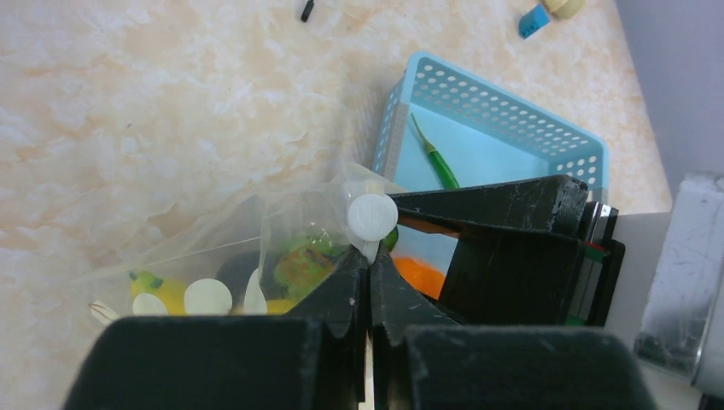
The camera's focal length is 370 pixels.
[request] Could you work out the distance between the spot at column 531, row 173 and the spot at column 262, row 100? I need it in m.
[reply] ~0.374 m
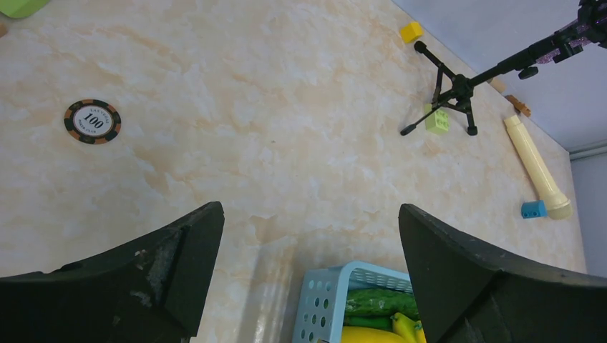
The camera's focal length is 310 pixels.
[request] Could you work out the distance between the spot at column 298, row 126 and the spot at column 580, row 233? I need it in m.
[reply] ~0.778 m
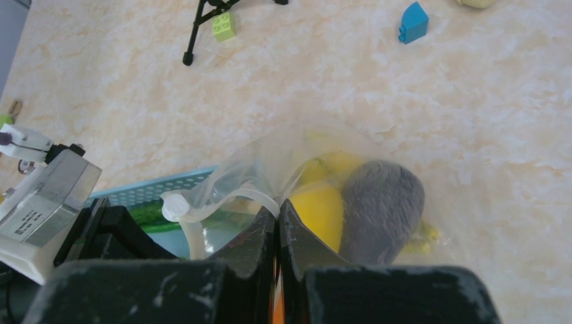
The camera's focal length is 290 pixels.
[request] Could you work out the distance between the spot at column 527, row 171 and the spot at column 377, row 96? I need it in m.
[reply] ~0.187 m
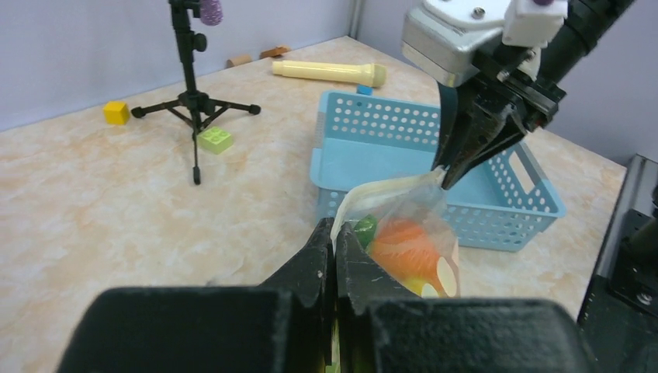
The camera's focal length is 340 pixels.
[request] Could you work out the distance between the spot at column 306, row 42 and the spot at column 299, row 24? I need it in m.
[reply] ~0.059 m
